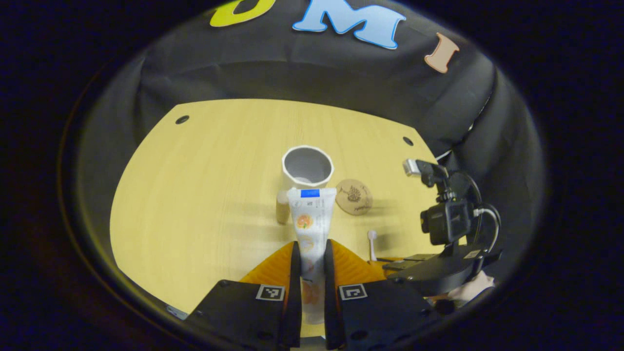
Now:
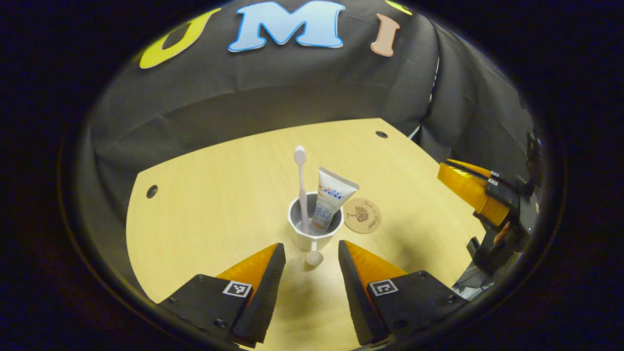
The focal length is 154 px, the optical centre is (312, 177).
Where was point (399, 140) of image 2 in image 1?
[422, 152]
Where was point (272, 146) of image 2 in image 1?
[302, 115]
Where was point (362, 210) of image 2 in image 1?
[356, 192]
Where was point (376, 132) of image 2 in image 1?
[403, 138]
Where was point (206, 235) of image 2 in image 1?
[209, 165]
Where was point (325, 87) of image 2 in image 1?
[370, 80]
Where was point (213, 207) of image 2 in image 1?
[227, 146]
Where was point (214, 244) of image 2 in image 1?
[211, 175]
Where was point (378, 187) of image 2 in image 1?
[380, 180]
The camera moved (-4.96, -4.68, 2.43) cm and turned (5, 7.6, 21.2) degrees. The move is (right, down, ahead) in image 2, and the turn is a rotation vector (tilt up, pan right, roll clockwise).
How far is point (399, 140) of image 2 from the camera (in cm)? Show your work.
In image 1: (422, 152)
Lens distortion: too large to triangulate
Depth: about 61.7 cm
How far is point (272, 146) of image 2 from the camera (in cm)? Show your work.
In image 1: (302, 115)
Lens distortion: too large to triangulate
Depth: about 48.1 cm
